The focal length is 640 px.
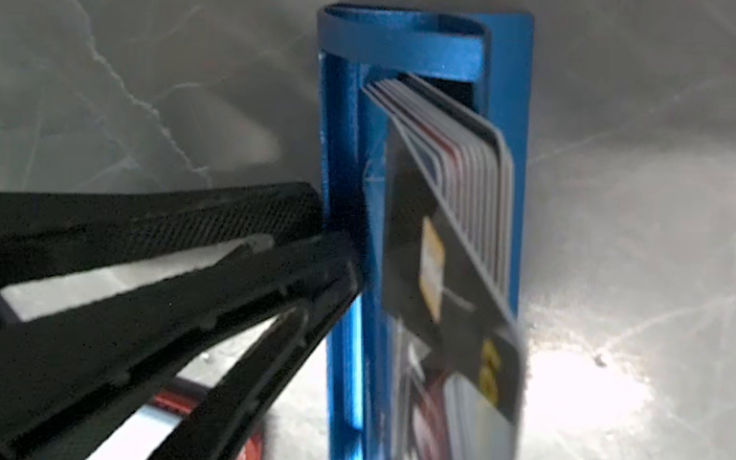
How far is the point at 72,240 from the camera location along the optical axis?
134mm

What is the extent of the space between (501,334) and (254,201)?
0.09m

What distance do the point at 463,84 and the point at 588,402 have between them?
80mm

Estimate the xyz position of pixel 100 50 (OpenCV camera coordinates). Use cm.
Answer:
(-6.5, -4.3, 16.8)

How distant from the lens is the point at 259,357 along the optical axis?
0.14 metres

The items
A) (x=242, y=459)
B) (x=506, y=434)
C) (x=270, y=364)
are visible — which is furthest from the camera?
(x=242, y=459)

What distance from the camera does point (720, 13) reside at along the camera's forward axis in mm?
115

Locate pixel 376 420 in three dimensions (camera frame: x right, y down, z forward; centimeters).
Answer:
(0.3, 3.5, 13.8)

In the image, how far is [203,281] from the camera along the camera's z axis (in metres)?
0.12

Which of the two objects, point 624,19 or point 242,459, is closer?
point 624,19

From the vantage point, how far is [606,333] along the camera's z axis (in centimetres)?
14.7

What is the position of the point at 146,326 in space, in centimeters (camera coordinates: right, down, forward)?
(-3.5, 1.4, 11.5)

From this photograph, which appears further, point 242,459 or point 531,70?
point 242,459

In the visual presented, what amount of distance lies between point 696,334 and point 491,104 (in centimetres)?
6.9

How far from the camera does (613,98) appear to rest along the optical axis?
12.8 cm

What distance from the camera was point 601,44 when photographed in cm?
12.5

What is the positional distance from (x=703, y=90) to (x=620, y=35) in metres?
0.02

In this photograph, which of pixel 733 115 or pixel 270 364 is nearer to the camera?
pixel 733 115

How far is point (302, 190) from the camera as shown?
0.16m

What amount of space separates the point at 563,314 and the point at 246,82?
9.1cm

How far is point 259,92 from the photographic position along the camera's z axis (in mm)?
157

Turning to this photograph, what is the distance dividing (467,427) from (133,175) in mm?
123

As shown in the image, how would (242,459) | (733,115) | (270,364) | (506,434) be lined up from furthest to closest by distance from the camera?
(242,459) > (270,364) > (733,115) > (506,434)
